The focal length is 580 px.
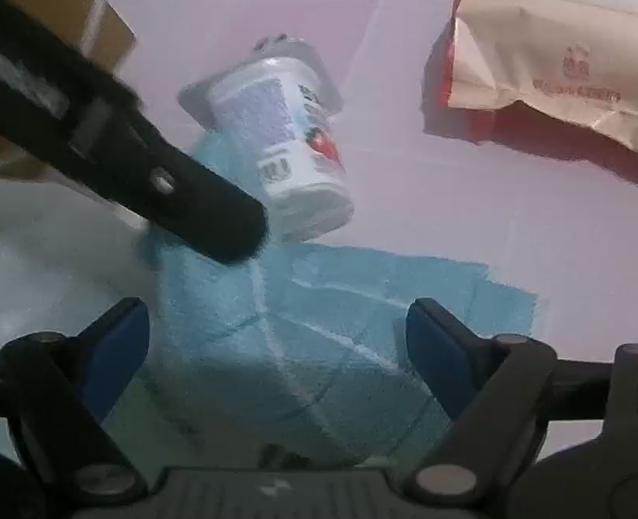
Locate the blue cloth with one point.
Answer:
[330, 322]

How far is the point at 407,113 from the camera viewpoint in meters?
0.220

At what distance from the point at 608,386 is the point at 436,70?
0.572 ft

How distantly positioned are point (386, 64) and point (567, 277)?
0.122 meters

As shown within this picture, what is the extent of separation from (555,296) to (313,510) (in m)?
0.135

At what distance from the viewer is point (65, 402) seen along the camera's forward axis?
72mm

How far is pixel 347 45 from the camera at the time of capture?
0.816 ft

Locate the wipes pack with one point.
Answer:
(609, 11)

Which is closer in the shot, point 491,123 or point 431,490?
point 431,490

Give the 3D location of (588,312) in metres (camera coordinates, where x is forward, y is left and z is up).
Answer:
(0.162, -0.083, -0.018)

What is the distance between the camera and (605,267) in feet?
0.544

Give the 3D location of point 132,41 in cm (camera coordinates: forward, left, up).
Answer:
(31.9, 11.4, 13.1)

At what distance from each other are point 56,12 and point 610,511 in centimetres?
34.9

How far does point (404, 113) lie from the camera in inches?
8.70

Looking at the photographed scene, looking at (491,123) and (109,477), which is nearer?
(109,477)

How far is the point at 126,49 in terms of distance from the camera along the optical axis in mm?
318

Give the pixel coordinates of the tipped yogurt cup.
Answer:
(283, 151)

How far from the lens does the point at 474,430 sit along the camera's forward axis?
71mm

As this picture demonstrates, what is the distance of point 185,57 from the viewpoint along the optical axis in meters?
0.291
